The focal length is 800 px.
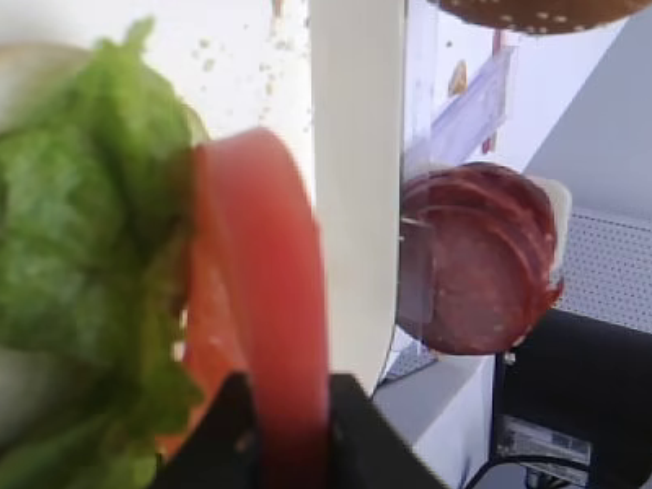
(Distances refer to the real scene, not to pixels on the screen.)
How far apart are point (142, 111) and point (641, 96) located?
5.704 ft

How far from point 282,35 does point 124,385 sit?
0.108m

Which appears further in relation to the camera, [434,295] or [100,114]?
[434,295]

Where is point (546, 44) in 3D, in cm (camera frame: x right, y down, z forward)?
(13.0, -11.8, 47.9)

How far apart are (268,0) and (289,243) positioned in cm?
10.8

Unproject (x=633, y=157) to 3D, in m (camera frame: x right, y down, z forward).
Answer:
(0.646, -0.184, 1.727)

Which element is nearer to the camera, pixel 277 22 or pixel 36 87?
pixel 36 87

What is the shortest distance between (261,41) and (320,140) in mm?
45

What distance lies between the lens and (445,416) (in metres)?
0.426

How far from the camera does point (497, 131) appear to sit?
424 mm

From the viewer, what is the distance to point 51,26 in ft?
0.428

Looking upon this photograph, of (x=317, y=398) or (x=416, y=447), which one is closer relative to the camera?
(x=317, y=398)

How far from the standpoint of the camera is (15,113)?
110 millimetres

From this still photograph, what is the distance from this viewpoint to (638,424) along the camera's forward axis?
1.407 feet

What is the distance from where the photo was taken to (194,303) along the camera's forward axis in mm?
126

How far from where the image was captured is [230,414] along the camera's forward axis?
101 mm

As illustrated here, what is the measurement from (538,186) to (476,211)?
36 mm

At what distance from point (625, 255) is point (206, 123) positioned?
171.2 centimetres

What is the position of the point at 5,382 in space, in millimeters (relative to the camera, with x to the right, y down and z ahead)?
(-49, 21, 119)

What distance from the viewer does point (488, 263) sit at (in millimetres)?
252

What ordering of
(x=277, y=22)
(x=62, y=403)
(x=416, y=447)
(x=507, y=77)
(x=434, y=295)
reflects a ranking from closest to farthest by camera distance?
(x=62, y=403)
(x=277, y=22)
(x=434, y=295)
(x=507, y=77)
(x=416, y=447)

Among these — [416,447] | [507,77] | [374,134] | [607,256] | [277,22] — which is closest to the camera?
[277,22]

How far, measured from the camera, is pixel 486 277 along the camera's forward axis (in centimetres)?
25.4
